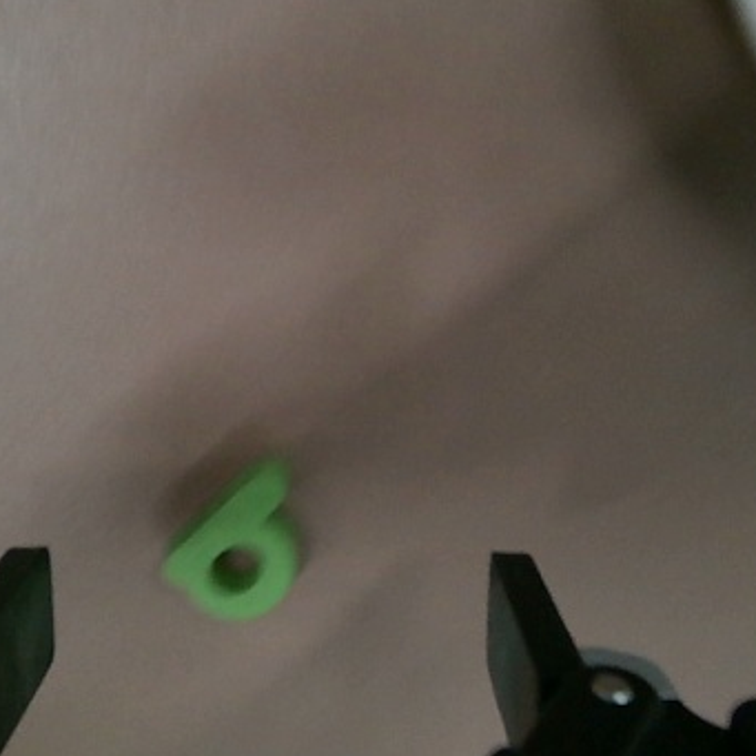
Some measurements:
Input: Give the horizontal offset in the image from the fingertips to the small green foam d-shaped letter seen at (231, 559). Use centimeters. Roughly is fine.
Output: 1 centimeter to the left, more or less.
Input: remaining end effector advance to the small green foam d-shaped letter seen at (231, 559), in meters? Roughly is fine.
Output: 0.02 meters from the fingertips.
